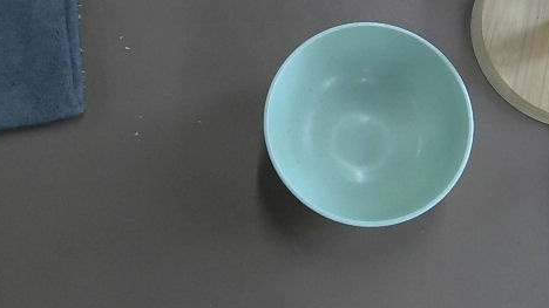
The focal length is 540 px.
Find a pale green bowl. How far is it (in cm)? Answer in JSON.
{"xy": [371, 121], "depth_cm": 39.3}
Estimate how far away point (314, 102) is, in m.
0.386
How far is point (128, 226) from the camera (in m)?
0.385
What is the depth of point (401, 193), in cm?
36.2
